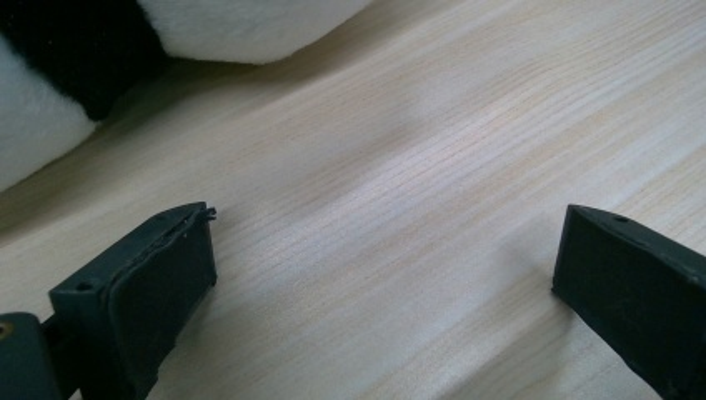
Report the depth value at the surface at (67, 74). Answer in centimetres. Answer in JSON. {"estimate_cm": 9.4}
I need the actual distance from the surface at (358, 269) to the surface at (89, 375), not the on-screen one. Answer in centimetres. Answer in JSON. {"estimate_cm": 6.4}
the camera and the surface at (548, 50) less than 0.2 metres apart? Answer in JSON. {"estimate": true}
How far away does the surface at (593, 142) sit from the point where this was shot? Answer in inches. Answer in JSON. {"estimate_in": 4.8}
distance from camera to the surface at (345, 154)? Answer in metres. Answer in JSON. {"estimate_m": 0.118}
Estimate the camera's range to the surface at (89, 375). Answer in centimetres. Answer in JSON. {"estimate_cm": 5.8}
